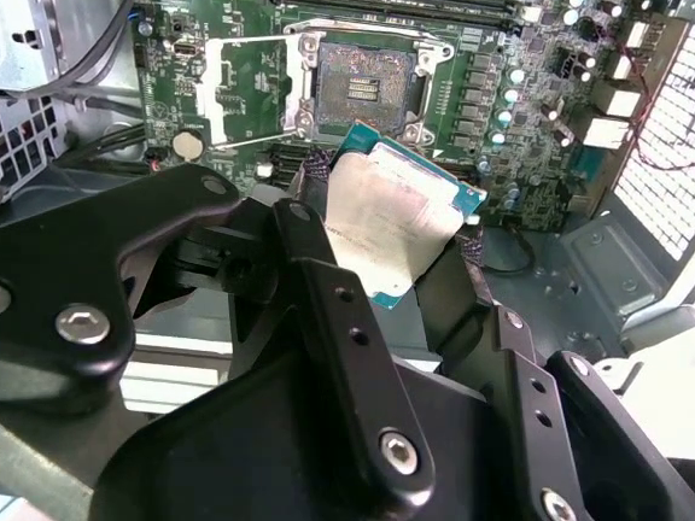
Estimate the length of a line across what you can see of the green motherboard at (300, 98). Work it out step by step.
True size ≈ 28.4 cm
Opposite edges: (144, 98), (587, 98)
Size in the image = 587 - 144 = 443 px
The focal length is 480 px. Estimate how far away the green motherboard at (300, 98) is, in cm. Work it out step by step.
Distance = focal length * true size / size in the image = 480 * 28.4 / 443 = 30.8 cm
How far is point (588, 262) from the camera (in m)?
0.28
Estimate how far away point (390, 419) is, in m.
0.07
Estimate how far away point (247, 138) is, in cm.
32.3
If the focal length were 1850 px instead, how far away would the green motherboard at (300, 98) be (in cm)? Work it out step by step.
Distance = focal length * true size / size in the image = 1850 * 28.4 / 443 = 118.6 cm
